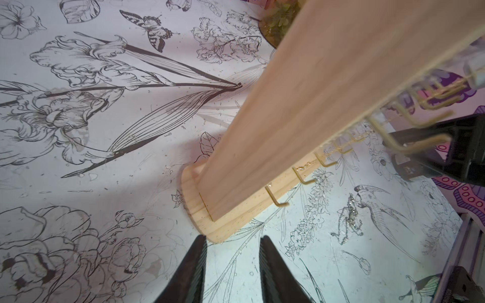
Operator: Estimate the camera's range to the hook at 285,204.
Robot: 23.9 cm
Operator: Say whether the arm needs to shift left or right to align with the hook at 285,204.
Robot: Right
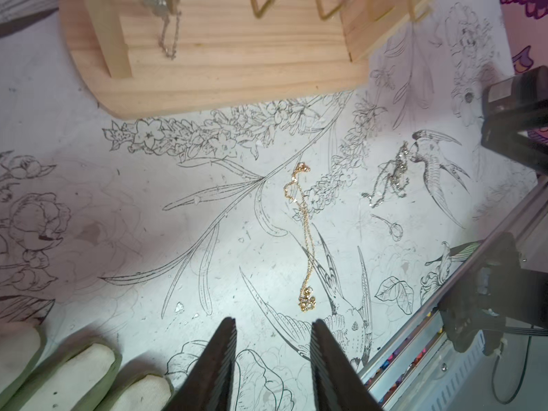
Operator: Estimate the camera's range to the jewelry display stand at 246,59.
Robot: 18.6 cm
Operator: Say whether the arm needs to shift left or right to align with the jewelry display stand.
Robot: Left
